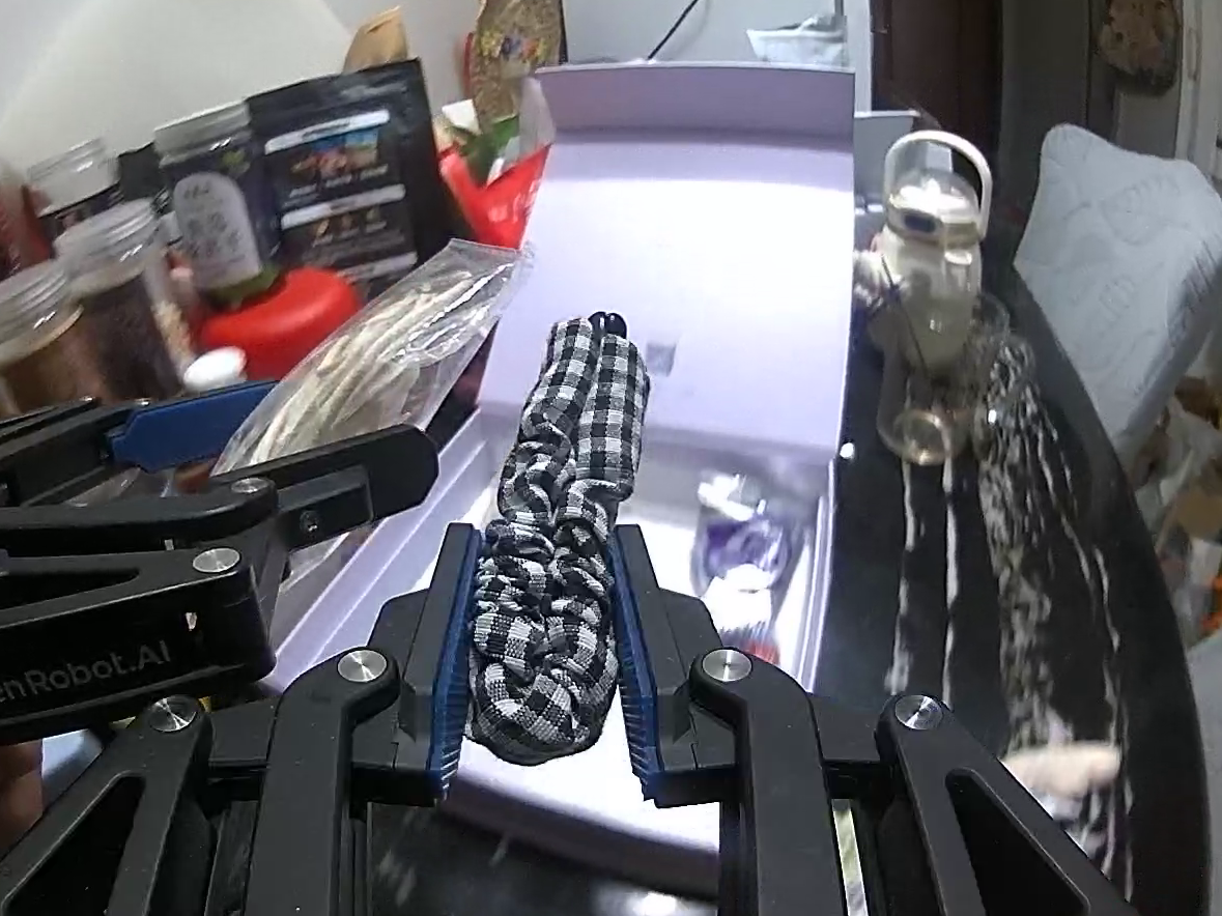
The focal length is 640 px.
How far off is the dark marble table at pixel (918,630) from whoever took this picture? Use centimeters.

28.0 cm

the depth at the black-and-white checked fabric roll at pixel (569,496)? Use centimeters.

11.9 cm

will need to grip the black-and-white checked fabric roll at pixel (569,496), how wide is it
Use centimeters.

2.4 cm

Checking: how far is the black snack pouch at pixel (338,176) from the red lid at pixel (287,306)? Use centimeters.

11.4 cm

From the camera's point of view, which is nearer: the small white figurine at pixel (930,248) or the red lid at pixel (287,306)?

the red lid

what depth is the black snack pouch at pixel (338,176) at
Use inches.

16.0 in

